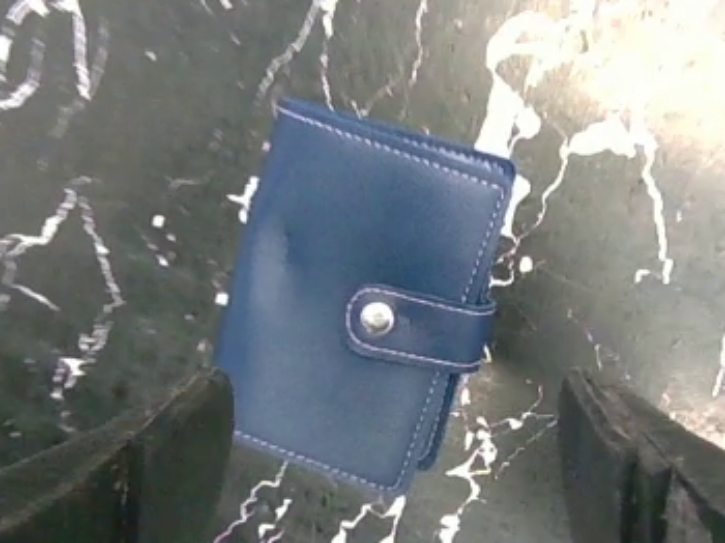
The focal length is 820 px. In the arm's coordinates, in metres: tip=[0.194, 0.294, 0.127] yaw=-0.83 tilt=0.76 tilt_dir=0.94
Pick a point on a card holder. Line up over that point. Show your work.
Card holder: pixel (357, 324)
Going straight down, the gripper lands at: (459, 307)
Gap right in the image ≈ -0.029 m
Gap up in the image ≈ -0.006 m
Image right, in the arm's axes = (cos(yaw), sin(yaw)) = (cos(-0.83), sin(-0.83)) = (0.675, -0.738)
Image up, in the arm's axes = (-sin(yaw), cos(yaw)) = (0.738, 0.675)
Move = gap right × image right + gap up × image up = -0.029 × (0.675, -0.738) + (-0.006) × (0.738, 0.675) = (-0.024, 0.017) m
Target = tip + move = (0.194, 0.294) + (-0.024, 0.017) = (0.170, 0.311) m
Distance to move = √((-0.024)² + 0.017²) = 0.029 m
Lined up before the move (within 0.02 m)? 0.029 ≥ 0.02, so no
